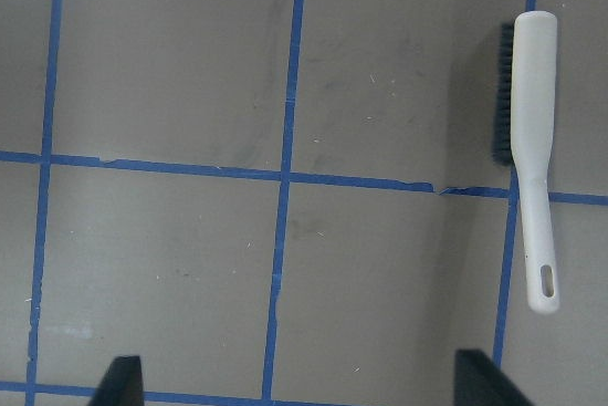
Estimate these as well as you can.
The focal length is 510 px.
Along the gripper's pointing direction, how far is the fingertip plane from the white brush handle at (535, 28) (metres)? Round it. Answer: Close to 0.33 m.
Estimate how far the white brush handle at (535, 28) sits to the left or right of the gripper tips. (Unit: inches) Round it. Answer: Estimate: 9 in to the right.
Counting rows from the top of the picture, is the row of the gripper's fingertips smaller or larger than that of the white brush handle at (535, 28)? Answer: The row number is larger for the gripper's fingertips.
